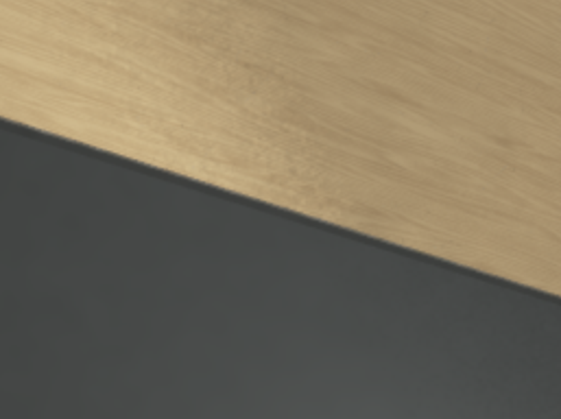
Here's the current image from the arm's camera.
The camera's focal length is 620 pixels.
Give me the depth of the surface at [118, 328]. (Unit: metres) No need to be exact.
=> 0.15 m
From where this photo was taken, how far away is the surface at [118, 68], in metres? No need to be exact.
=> 0.74 m
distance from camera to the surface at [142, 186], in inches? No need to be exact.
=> 6 in
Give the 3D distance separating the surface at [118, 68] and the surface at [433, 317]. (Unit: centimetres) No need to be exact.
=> 63 cm
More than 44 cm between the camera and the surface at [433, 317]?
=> no
